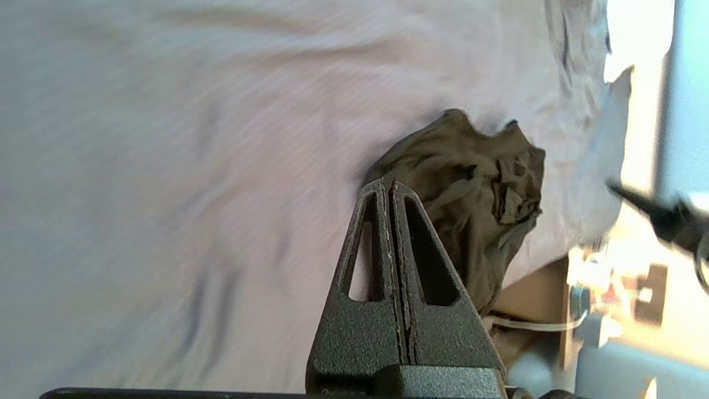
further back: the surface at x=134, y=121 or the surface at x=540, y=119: the surface at x=540, y=119
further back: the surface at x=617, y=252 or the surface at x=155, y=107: the surface at x=617, y=252
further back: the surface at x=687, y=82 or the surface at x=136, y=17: the surface at x=687, y=82
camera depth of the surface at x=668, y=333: 1.252 meters
